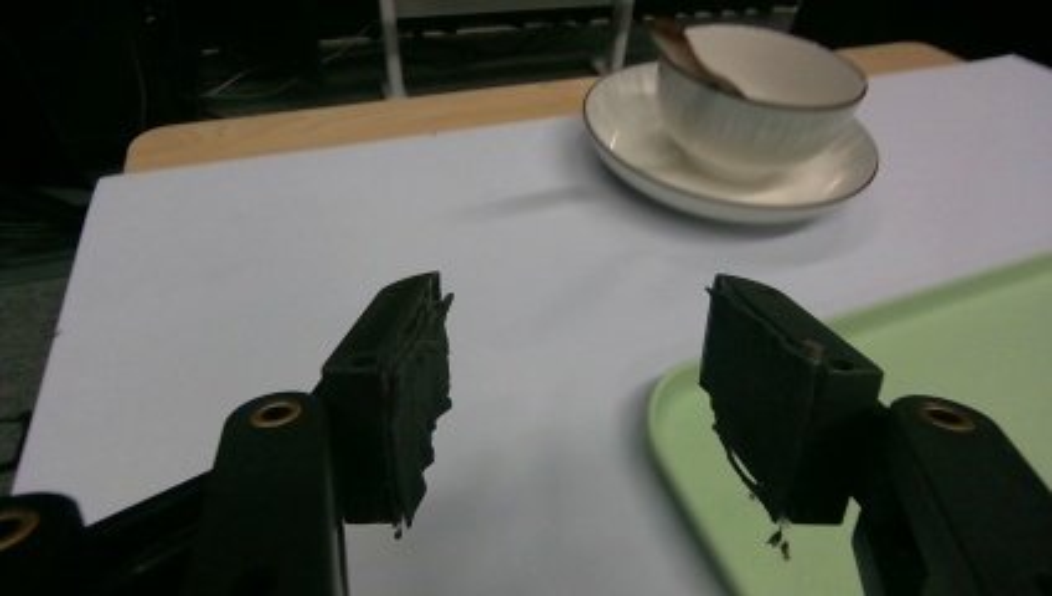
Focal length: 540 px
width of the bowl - 103mm
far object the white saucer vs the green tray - The white saucer
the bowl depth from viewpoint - 283mm
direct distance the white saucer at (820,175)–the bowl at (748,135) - 74mm
